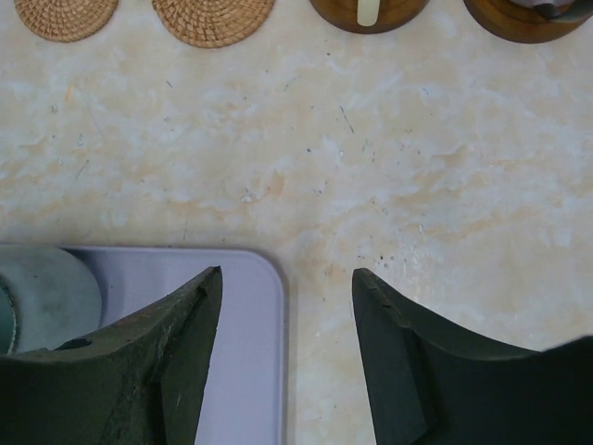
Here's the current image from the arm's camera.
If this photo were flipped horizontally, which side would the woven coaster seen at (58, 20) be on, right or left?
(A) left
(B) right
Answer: B
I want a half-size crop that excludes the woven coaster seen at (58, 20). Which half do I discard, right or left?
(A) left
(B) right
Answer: A
